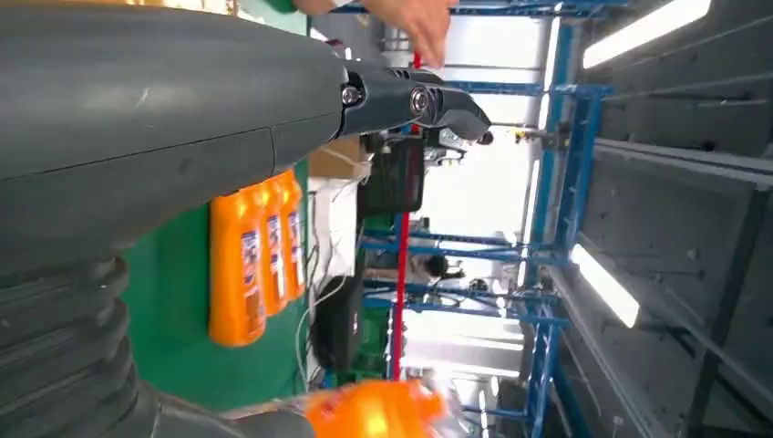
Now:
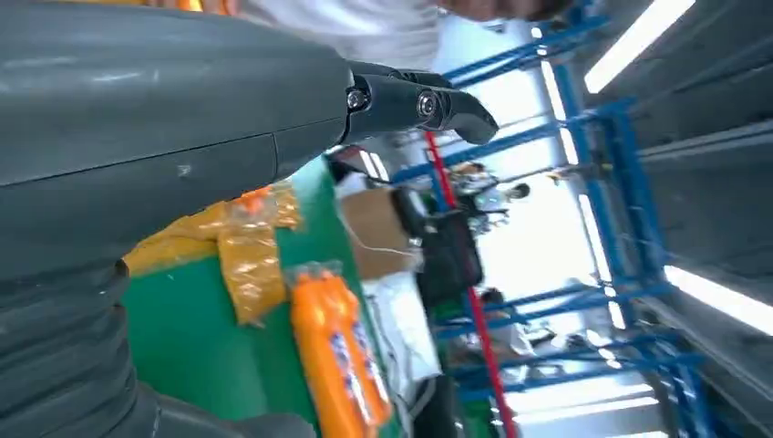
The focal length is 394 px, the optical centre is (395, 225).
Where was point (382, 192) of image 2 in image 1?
hidden
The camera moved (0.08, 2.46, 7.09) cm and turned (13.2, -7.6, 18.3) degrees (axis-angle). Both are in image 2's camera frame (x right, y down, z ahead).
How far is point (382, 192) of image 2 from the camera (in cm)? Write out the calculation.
Same point in image 1: hidden, so can't triangulate
Depth: about 83.3 cm
